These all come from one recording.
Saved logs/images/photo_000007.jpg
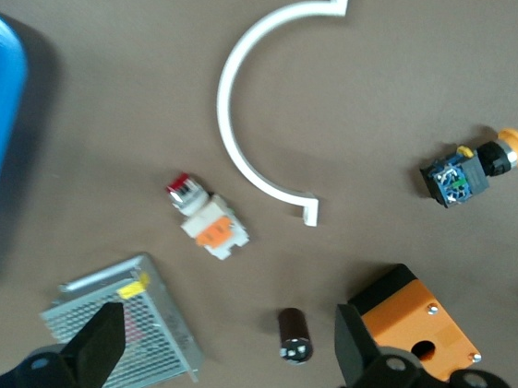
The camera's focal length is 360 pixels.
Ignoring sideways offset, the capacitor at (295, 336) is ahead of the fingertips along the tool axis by 15.1cm.
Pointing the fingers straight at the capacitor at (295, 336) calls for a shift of 4.9cm right and 8.4cm down.
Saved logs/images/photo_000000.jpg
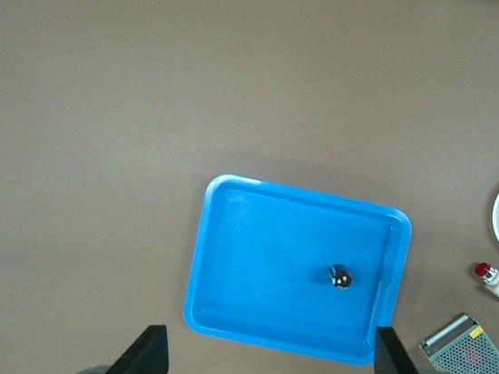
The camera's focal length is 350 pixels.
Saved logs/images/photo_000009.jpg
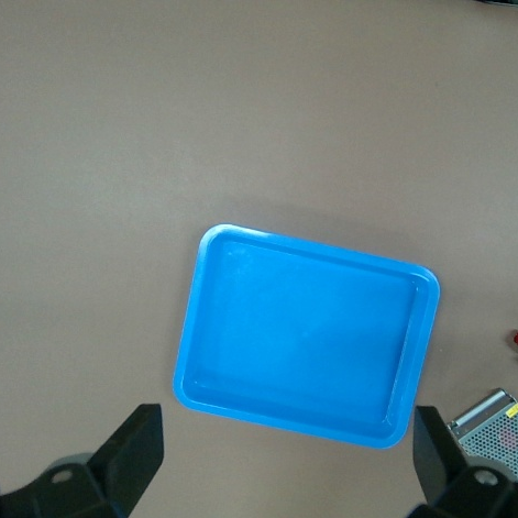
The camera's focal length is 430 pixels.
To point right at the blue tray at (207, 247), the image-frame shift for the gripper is up.
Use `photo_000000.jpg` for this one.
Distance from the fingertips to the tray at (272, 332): 44.8cm.
